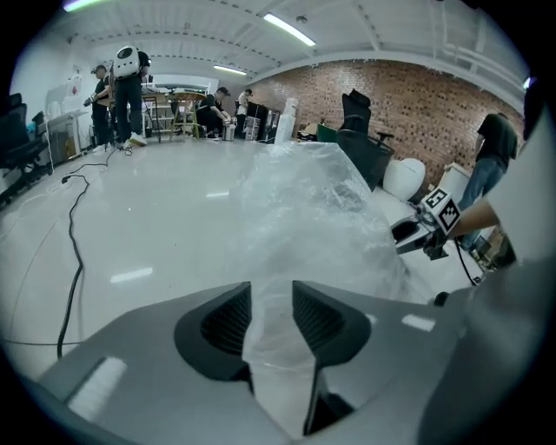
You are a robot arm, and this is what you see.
Can you tell how far the surface at (x=249, y=136) is from the camera? No need to be exact. Reply in plain English.

In this image, the depth of the surface at (x=249, y=136) is roughly 392 centimeters.

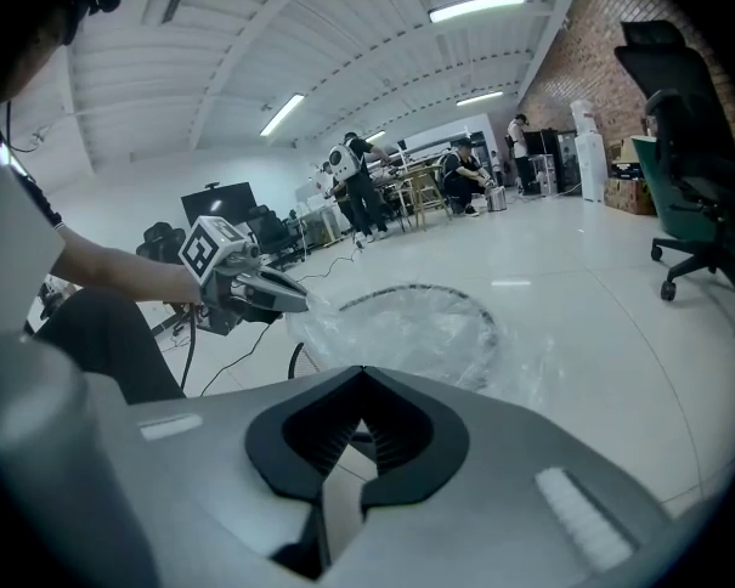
Can you tell how far the surface at (x=493, y=256) is from the camera? No need to be exact. Reply in plain English.

In this image, the depth of the surface at (x=493, y=256) is roughly 88 centimeters.

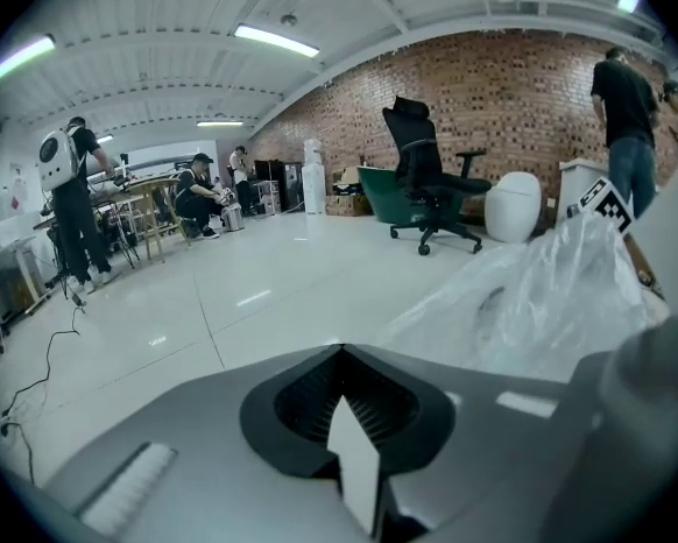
Can you tell how far the surface at (x=341, y=156) is from the camera? No need to be exact. Reply in plain English.

In this image, the depth of the surface at (x=341, y=156) is roughly 259 centimeters.

